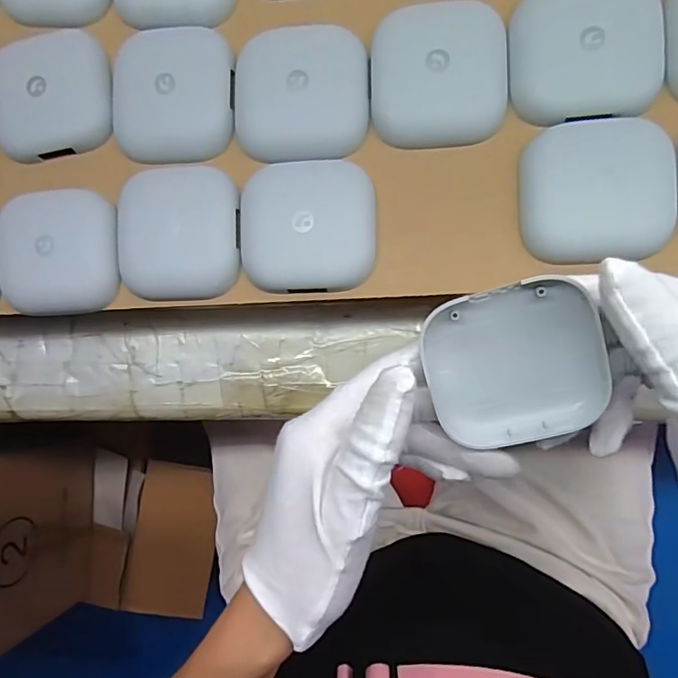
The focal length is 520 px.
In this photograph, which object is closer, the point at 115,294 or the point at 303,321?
the point at 115,294

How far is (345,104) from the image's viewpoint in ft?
0.861

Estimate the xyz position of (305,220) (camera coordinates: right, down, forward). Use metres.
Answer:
(-0.016, -0.056, 0.254)

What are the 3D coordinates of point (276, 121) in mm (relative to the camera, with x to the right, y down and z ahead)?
(-31, -106, 264)

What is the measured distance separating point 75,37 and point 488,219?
236 mm

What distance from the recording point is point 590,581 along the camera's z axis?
0.428 metres

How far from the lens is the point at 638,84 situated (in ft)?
0.816

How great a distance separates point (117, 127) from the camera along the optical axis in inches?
10.87

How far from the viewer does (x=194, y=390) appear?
0.318 m

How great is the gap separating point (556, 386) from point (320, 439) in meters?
0.100

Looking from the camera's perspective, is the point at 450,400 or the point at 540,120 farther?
the point at 540,120

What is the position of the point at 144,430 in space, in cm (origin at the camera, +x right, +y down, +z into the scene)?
(-27.3, 13.0, 72.0)

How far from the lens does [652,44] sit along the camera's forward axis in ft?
0.815

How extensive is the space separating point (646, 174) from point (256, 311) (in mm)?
209

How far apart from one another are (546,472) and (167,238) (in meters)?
0.370

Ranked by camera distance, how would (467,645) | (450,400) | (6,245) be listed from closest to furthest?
(450,400) → (6,245) → (467,645)

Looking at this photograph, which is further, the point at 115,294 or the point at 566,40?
the point at 115,294

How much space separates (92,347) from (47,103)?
0.441ft

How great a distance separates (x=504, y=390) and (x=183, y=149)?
19.7cm

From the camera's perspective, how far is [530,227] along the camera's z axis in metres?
0.253

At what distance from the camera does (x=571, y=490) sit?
449mm

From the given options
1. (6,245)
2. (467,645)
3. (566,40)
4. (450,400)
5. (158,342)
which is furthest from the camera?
(467,645)

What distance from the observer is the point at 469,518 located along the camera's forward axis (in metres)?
0.493
